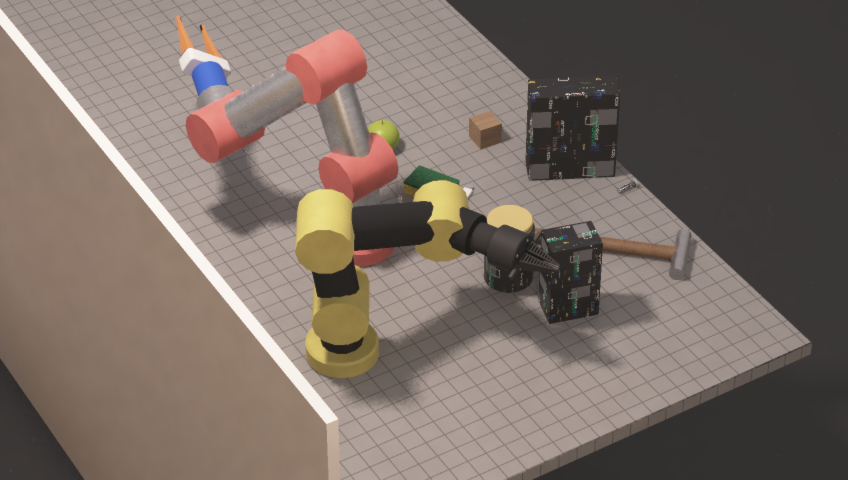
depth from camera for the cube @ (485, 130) 15.0 feet
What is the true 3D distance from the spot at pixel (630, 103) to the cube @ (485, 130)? 4.7 feet
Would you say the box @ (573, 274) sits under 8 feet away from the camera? no
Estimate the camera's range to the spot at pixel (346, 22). 16.1 feet
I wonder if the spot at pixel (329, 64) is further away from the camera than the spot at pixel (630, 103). no
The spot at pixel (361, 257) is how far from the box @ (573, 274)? 1.3 feet
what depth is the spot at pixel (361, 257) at 14.2 feet
